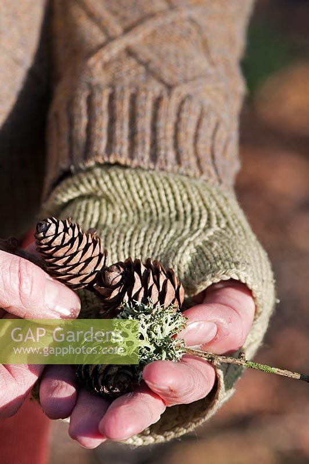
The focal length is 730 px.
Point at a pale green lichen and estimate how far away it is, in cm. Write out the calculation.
Pixel: (156, 331)
Opposite edges: (137, 301), (175, 361)
Apparent span = √((175 - 137)² + (361 - 301)²) = 71 px
Actual span ≈ 2.7 cm
Depth = focal length × actual span / apparent span = 730 × 2.7 / 71 = 27.8 cm
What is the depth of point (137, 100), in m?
0.380
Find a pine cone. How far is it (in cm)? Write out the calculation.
Pixel: (137, 284)
Opposite edges: (93, 284), (182, 285)
Apparent span = √((182 - 93)² + (285 - 284)²) = 89 px
Actual span ≈ 3.5 cm
Depth = focal length × actual span / apparent span = 730 × 3.5 / 89 = 28.7 cm
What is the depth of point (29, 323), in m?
0.293
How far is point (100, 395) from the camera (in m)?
0.277
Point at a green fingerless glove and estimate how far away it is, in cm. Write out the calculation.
Pixel: (180, 246)
Opposite edges: (126, 167), (233, 392)
Apparent span = √((233 - 126)² + (392 - 167)²) = 249 px
Actual span ≈ 11.6 cm
Depth = focal length × actual span / apparent span = 730 × 11.6 / 249 = 34.0 cm
